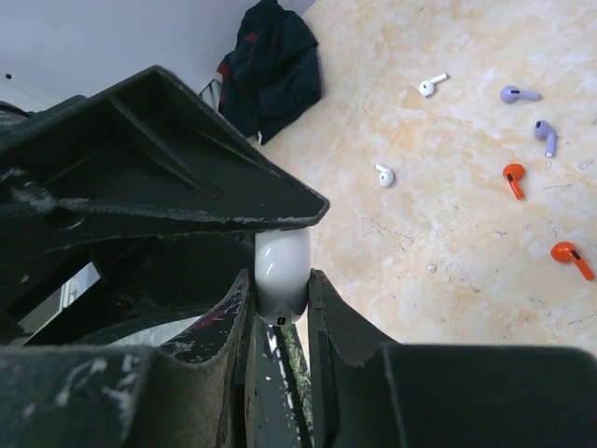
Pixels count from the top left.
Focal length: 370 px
- estimated depth of the spot at pixel (485, 228) (m): 0.32
- the spot at pixel (442, 301) depth value (m): 0.32
- the spot at pixel (494, 293) camera range (m): 0.30
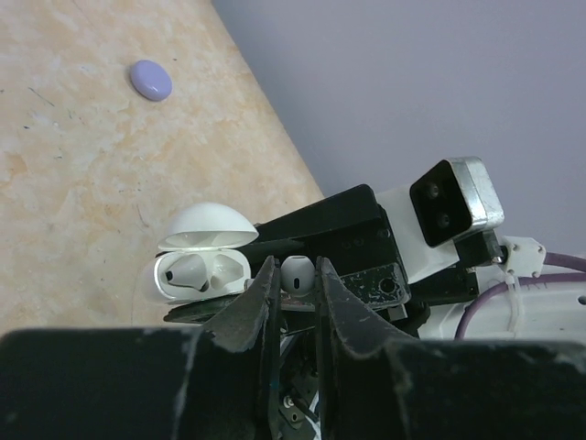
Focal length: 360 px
- estimated depth of the spot at pixel (92, 282) (m): 0.31
- the spot at pixel (497, 278) depth value (m): 0.29
- the spot at pixel (13, 218) camera range (m): 0.28
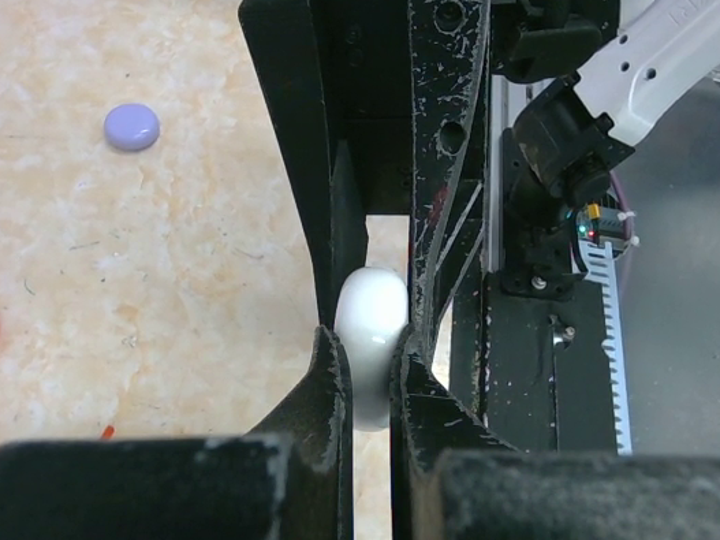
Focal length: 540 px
- estimated depth of the spot at pixel (148, 272) (m): 0.47
- the spot at pixel (465, 425) depth value (m): 0.08
- the spot at pixel (630, 354) camera range (m): 0.48
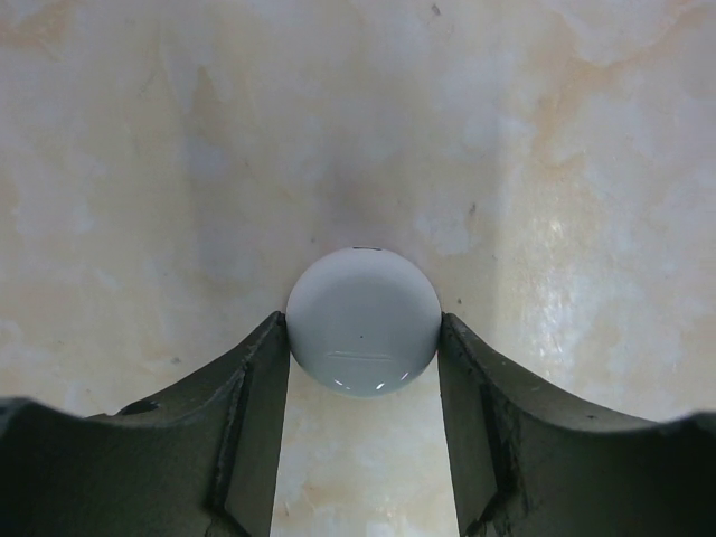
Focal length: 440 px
- estimated depth of the spot at pixel (35, 73) (m): 0.13
- the spot at pixel (355, 22) depth value (m): 0.13
- the spot at pixel (225, 373) camera range (m): 0.09
